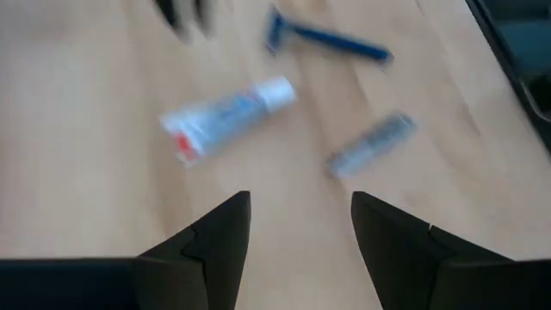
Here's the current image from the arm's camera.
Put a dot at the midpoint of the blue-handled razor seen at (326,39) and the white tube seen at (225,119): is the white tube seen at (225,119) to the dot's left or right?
left
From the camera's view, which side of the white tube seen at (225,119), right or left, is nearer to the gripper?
right
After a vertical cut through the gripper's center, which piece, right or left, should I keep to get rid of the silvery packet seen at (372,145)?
left
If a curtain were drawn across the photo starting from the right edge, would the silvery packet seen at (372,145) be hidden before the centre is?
yes
